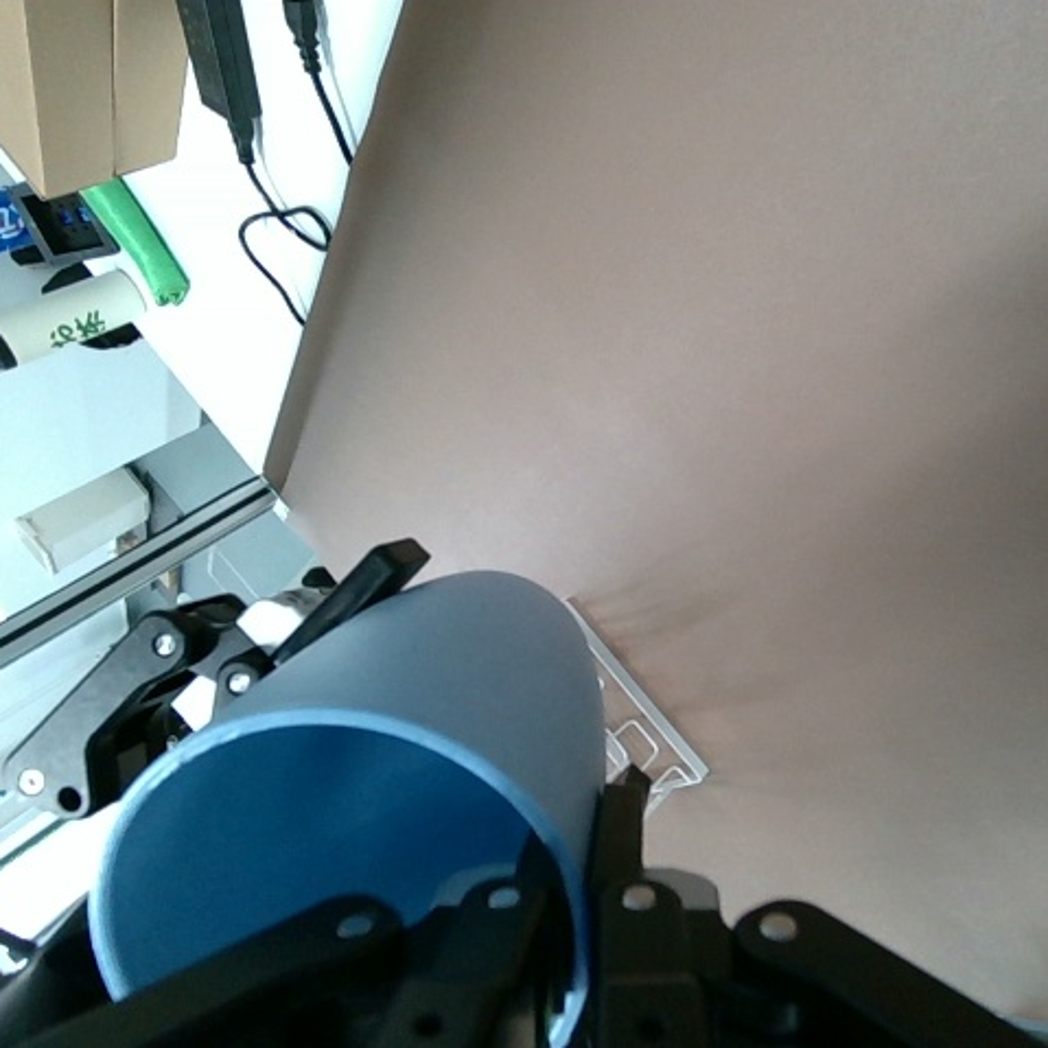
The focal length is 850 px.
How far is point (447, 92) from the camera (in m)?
0.57
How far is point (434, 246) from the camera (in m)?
0.67
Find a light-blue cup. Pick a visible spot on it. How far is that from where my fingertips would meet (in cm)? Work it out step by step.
Where the fingertips would meet: at (597, 834), depth ≈ 16.4 cm
Light-blue cup: at (392, 769), depth ≈ 19.7 cm
Ahead = object depth − fingertip depth = 19.7 − 16.4 = 3.3 cm
Right of the fingertips ≈ -5.0 cm
Down from the fingertips ≈ -0.3 cm
Distance = √(ahead² + right² + down²) = √(3.3² + (-5.0)² + (-0.3)²) = 6.0 cm
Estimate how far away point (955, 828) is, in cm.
65.5
